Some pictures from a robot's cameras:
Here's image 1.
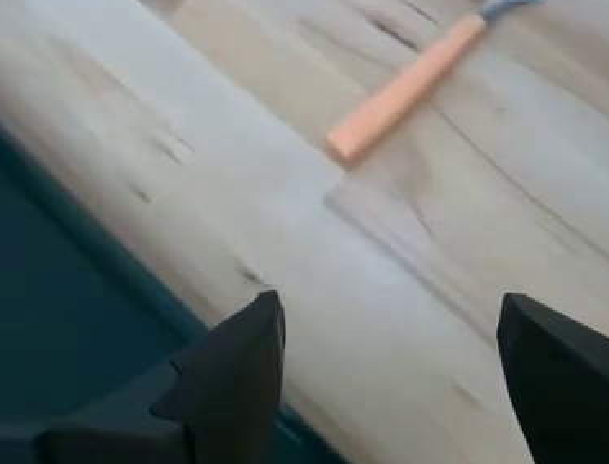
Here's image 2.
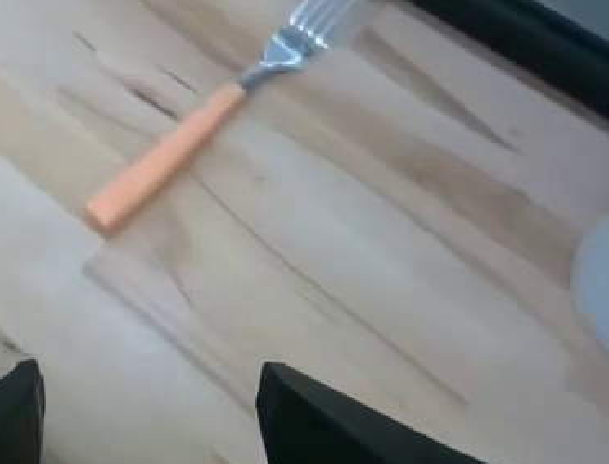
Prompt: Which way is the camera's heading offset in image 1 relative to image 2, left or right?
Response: Left

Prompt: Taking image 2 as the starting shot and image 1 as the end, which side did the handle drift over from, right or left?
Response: Left

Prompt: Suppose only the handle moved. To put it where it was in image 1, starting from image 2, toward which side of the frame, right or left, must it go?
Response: Right

